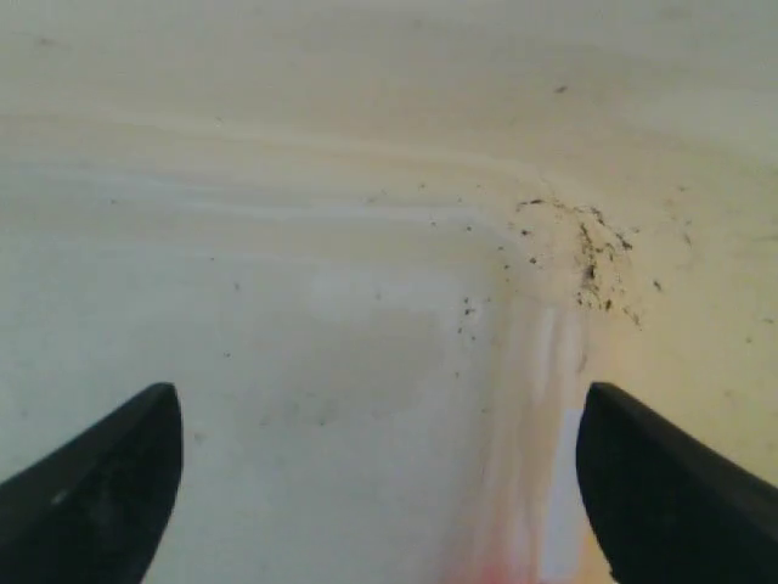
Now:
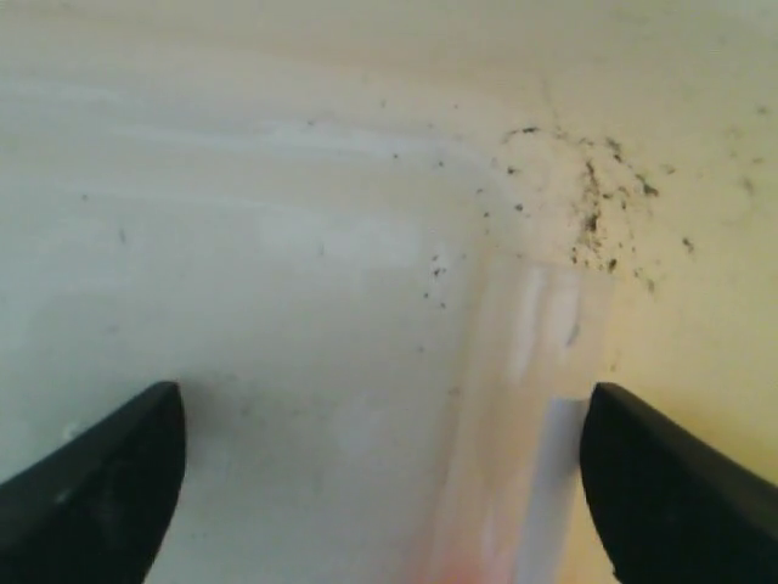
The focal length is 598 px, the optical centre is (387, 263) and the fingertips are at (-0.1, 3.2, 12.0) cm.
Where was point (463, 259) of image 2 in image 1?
[489, 302]
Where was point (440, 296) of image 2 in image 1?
[471, 331]
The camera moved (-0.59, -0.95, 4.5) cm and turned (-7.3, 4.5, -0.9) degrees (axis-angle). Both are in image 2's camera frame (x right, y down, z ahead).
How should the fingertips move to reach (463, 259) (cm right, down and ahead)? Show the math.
In image 1: (489, 302)
Lens distortion: small
With the camera's turn undone = (489, 302) rotated by (7.3, -4.5, 0.9) degrees = (441, 227)
Disparity in y = 227 - 259 = -32 px
Pixels from centre = 227 - 263 = -36 px
Depth = (focal length · move down - pixels from centre · move ahead) / disparity = (598 · (-0.95) - (-36) · 4.5) / (-32) = (-568.1 - (-162)) / (-32) = -406.1 / (-32) = 12.7 cm
Right of the camera = (x - centre x) · depth / focal length = (463 - 387) · 12.7 / 598 = 1.6 cm
Down from the camera = (y - centre y) · depth / focal length = (259 - 263) · 12.7 / 598 = -0.1 cm
Offset = (right, down, depth) - fingertips = (1.6, -0.1, 12.7) - (-0.1, 3.2, 12.0) = (1.7, -3.3, 0.7) cm
Would closing now pinch that exact spot? no
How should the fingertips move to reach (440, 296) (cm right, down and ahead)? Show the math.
In image 1: (471, 331)
Lens distortion: small
With the camera's turn undone = (471, 331) rotated by (7.3, -4.5, 0.9) degrees = (423, 255)
Disparity in y = 255 - 296 = -41 px
Pixels from centre = 255 - 263 = -8 px
Depth = (focal length · move down - pixels from centre · move ahead) / disparity = (598 · (-0.95) - (-8) · 4.5) / (-41) = (-568.1 - (-36)) / (-41) = -532.1 / (-41) = 13.0 cm
Right of the camera = (x - centre x) · depth / focal length = (440 - 387) · 13.0 / 598 = 1.2 cm
Down from the camera = (y - centre y) · depth / focal length = (296 - 263) · 13.0 / 598 = 0.7 cm
Offset = (right, down, depth) - fingertips = (1.2, 0.7, 13.0) - (-0.1, 3.2, 12.0) = (1.3, -2.5, 1.0) cm
Would closing now pinch that exact spot? no
